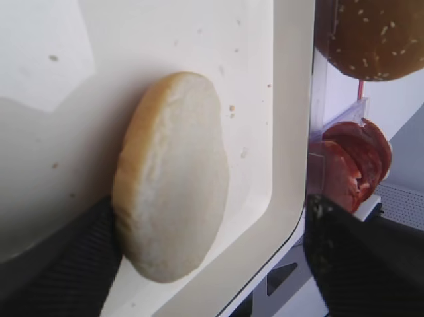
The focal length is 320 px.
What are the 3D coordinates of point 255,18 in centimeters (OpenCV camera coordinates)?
(2.5, -7.4, 19.5)

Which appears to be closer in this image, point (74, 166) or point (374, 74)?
point (74, 166)

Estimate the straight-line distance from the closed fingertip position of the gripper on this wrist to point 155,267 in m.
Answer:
0.03

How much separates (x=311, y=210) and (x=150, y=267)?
63 millimetres

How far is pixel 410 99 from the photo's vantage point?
58.7 centimetres

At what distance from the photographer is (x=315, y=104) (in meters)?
0.23

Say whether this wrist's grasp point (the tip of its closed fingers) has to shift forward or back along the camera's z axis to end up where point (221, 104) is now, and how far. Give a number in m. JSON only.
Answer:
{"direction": "forward", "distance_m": 0.066}

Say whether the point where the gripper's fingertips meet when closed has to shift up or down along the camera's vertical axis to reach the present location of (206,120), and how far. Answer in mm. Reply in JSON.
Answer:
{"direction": "up", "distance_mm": 38}

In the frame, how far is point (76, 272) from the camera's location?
8.2 centimetres

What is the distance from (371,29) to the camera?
0.20 m

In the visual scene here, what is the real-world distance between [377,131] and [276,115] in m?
0.09

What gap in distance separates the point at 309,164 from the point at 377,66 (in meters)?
0.08

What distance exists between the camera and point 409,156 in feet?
5.45

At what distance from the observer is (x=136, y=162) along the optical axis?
0.11 meters

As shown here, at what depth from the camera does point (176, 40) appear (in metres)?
0.15

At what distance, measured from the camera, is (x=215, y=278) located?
207 mm

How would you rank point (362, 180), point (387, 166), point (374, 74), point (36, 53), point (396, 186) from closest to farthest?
point (36, 53), point (374, 74), point (362, 180), point (387, 166), point (396, 186)

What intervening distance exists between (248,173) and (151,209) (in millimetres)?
121

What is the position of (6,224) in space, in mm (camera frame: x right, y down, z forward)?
(-72, 28, 114)

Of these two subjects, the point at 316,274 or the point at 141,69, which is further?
the point at 141,69

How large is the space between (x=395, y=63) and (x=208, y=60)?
11.8 centimetres

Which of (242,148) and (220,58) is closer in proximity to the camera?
(220,58)

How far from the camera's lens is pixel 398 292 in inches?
2.51

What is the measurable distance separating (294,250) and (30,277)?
397mm

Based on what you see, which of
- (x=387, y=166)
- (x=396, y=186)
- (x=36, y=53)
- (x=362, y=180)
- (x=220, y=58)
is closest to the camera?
(x=36, y=53)

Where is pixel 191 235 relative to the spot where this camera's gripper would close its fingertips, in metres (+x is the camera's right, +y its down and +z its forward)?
(-0.010, 0.014, 0.023)

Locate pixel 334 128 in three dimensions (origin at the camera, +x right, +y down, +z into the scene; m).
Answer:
(0.104, -0.012, 0.281)
